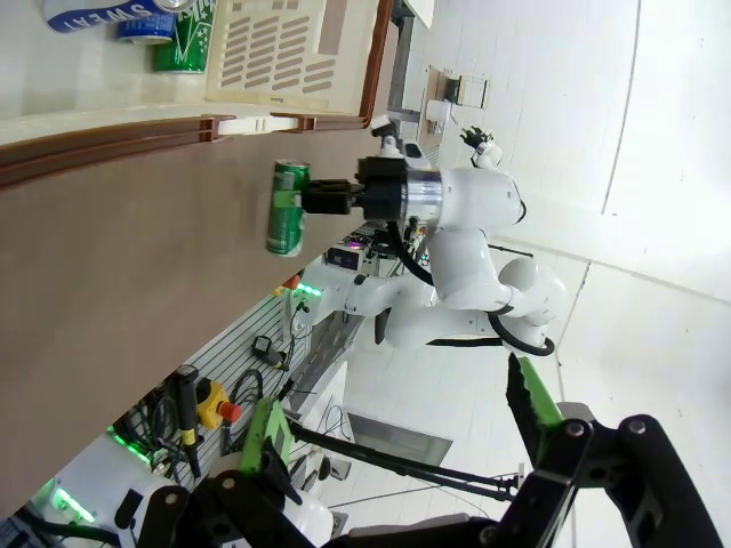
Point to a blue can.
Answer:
[103, 13]

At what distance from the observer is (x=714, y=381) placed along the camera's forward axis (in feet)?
13.226

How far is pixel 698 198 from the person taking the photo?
3.530 m

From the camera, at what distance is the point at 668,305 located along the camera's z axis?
13.199ft

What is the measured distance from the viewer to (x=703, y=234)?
3633mm

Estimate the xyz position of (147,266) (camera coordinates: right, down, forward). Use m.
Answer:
(-0.241, -0.015, 0.416)

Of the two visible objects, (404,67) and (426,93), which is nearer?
(426,93)

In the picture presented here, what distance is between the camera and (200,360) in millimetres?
803

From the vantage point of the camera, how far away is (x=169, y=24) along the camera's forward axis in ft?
0.918

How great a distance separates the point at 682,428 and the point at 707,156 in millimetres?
3022

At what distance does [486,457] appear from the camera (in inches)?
134.02

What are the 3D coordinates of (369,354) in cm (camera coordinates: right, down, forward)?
(4.2, 86.1, 476.8)

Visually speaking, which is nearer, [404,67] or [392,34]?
[392,34]

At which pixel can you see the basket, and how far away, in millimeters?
(286, 57), 383 millimeters

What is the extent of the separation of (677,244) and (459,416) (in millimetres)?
3162

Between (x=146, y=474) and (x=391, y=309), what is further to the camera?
(x=391, y=309)

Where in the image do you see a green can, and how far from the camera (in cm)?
[184, 27], 30.2 cm

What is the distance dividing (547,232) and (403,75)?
2309 mm

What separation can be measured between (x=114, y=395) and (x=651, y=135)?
4869 millimetres

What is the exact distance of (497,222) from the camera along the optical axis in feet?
1.889
